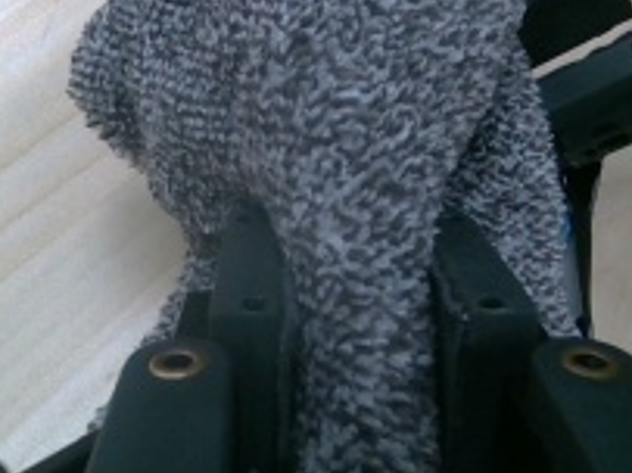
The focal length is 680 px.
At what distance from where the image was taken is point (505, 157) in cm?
10.1

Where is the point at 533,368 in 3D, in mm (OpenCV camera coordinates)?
(22, 13, 69)

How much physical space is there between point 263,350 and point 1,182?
11.7 cm

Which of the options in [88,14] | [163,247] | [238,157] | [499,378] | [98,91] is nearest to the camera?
[499,378]

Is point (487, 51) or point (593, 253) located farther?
point (593, 253)

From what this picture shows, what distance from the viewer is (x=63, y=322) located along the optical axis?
0.150 m

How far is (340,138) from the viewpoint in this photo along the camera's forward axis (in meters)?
0.081

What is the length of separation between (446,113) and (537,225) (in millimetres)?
27

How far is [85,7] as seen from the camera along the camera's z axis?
19.0 centimetres

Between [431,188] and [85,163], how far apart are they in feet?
0.368

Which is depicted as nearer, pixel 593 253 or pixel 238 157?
pixel 238 157

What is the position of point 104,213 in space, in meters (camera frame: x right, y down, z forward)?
(-0.052, -0.006, 0.163)

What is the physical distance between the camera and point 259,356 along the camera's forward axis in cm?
7.4

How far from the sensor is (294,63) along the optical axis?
3.31 inches

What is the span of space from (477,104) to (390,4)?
0.017m

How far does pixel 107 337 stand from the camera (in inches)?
5.91

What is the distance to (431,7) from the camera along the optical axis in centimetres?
8.3

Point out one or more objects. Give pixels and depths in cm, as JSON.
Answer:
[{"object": "grey sock", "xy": [353, 76], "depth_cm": 8.2}]
